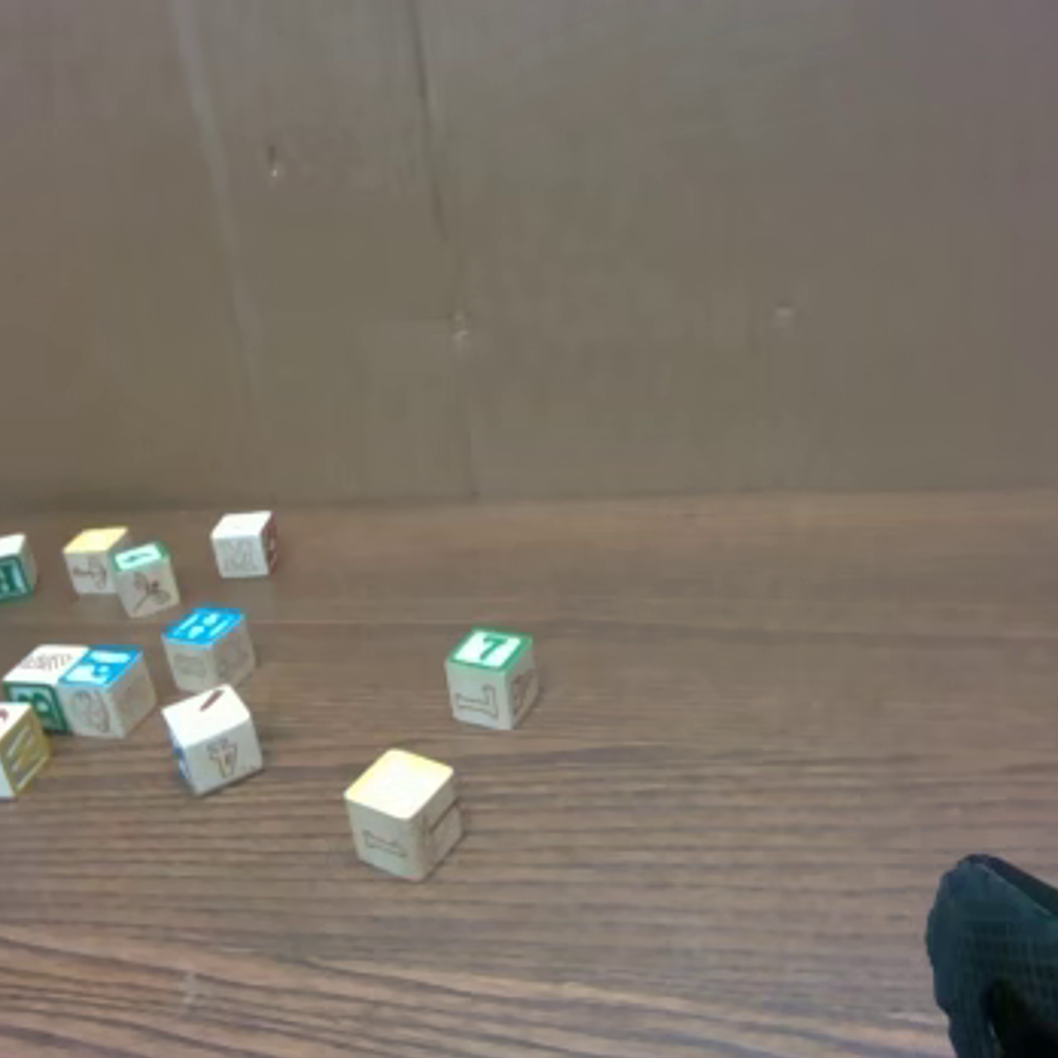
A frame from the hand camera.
is the pale cube @ (405, 819) thinner than 8.1 cm across Answer: Yep
what is distance of the pale cube @ (405, 819) to the camera
Answer in a sentence. Answer: The picture puts the pale cube @ (405, 819) at a depth of 34 cm.
